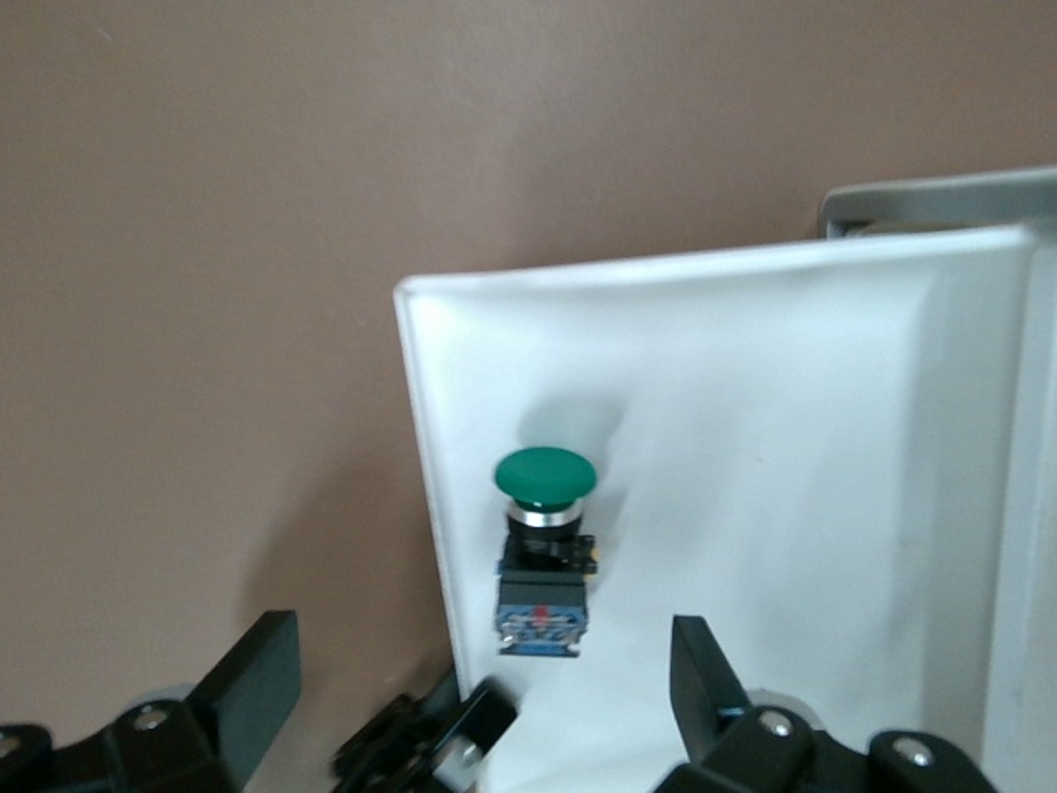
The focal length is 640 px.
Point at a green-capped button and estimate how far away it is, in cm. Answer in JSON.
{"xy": [545, 478], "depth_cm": 23.4}
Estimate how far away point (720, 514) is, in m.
0.264
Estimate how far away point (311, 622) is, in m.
0.372
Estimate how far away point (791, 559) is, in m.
0.263
